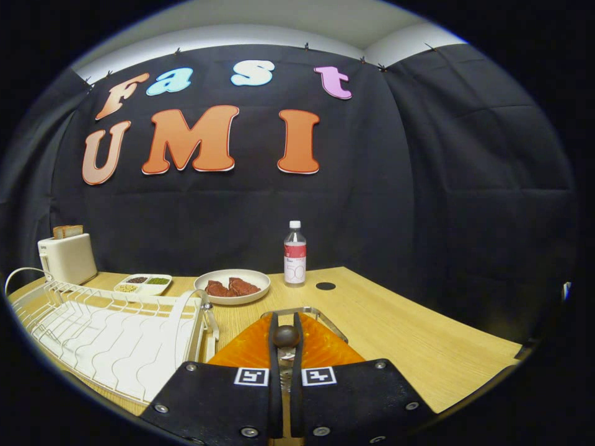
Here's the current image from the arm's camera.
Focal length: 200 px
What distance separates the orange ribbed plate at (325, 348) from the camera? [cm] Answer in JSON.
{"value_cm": 8.7}
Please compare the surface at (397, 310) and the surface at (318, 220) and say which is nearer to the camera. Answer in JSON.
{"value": "surface at (397, 310)"}
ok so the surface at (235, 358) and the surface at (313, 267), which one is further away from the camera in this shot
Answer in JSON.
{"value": "surface at (313, 267)"}
